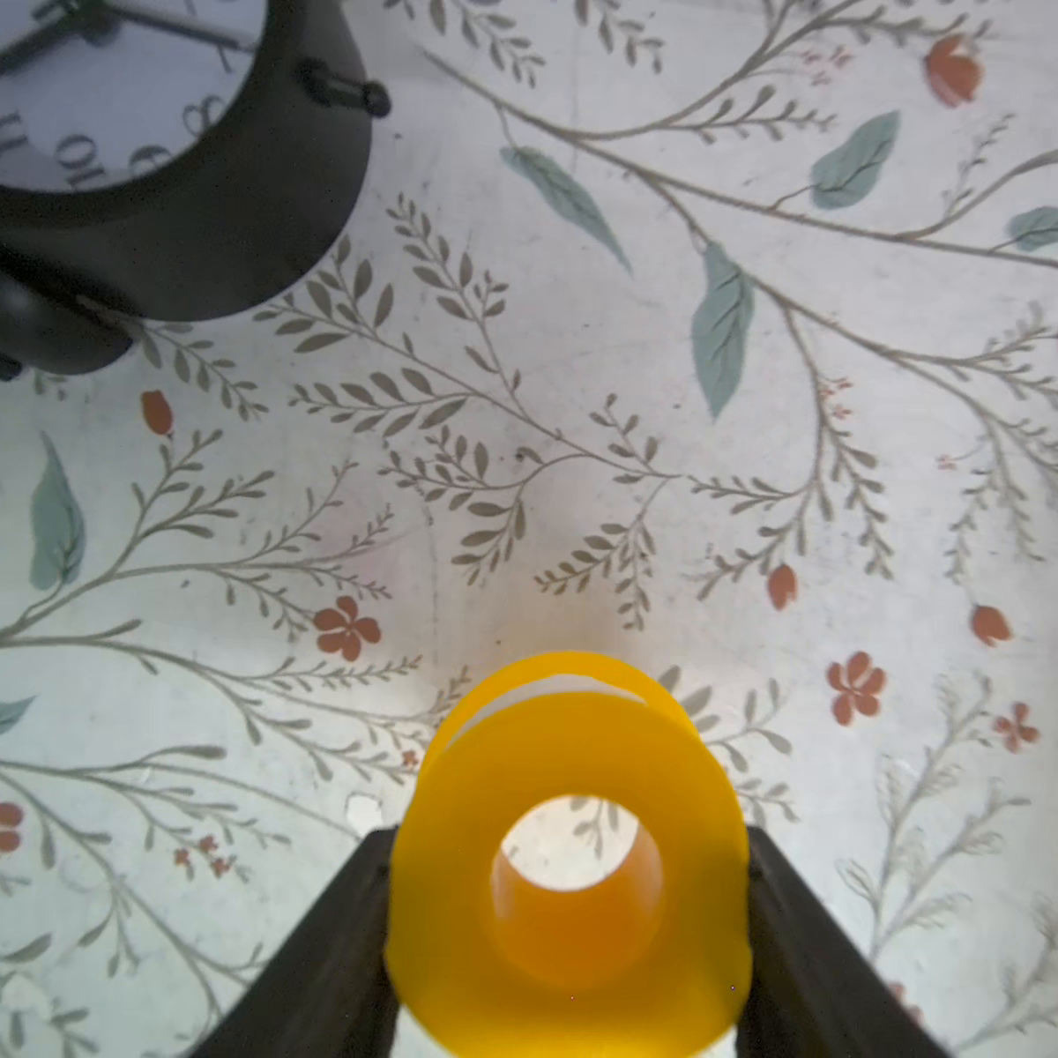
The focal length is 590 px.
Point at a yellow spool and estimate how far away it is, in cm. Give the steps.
Position in the image: (529, 972)
Edge pixels: (392, 854), (747, 854)
Size in the image = 747 − 392 = 355 px
Real size ≈ 4.6 cm
Distance from the camera = focal length × real size ÷ size in the image = 590 × 4.6 ÷ 355 = 7.6 cm
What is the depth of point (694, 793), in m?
0.077
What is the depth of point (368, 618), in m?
0.140
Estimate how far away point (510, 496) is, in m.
0.141
